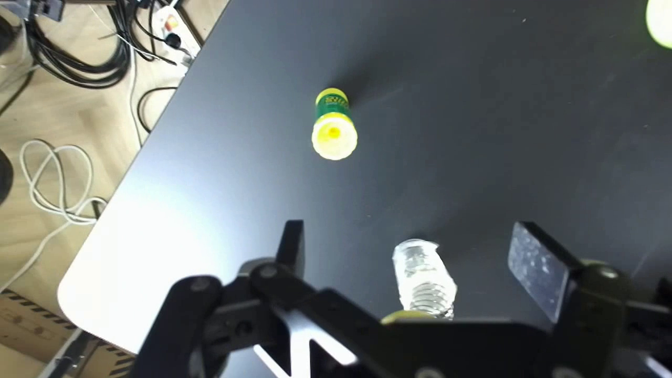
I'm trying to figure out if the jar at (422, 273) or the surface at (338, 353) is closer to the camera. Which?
the surface at (338, 353)
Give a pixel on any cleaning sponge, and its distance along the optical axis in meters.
I'd need a view that shows the cleaning sponge, and this one doesn't.
